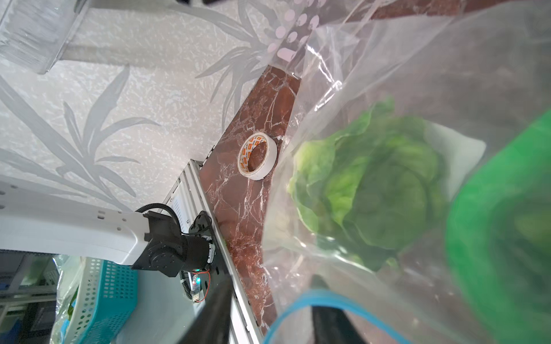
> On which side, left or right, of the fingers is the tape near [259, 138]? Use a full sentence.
To reach the tape near [259, 138], the hand has to go left.
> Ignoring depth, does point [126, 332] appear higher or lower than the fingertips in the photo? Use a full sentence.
Point [126, 332] is lower in the photo.
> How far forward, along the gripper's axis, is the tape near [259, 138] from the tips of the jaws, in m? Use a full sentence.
Along the tool axis, the tape near [259, 138] sits beyond the tool tip by 0.344 m.
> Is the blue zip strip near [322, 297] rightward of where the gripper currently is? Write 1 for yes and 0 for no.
1
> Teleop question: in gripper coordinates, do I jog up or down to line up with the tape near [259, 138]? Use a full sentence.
For pointing at the tape near [259, 138], the required vertical shift in the gripper's frame is down.
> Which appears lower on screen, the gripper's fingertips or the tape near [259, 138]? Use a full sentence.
The gripper's fingertips are lower in the picture.
